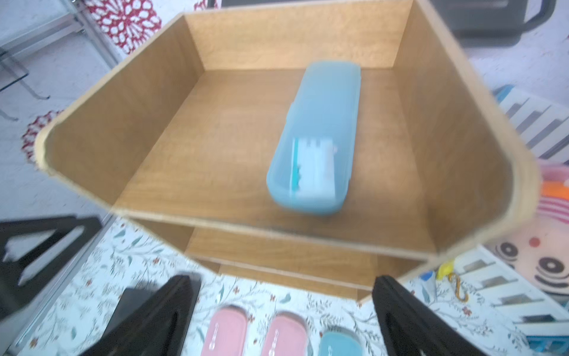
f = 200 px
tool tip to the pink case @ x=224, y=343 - 41.8 cm
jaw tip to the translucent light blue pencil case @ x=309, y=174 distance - 9.9 cm
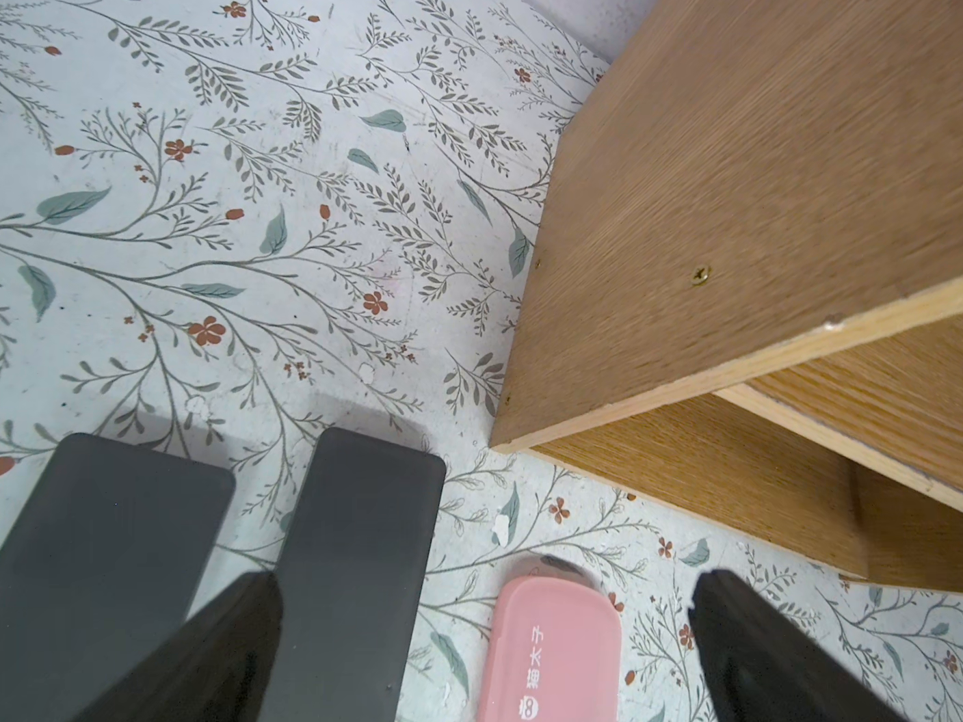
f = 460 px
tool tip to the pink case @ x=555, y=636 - 18.6 cm
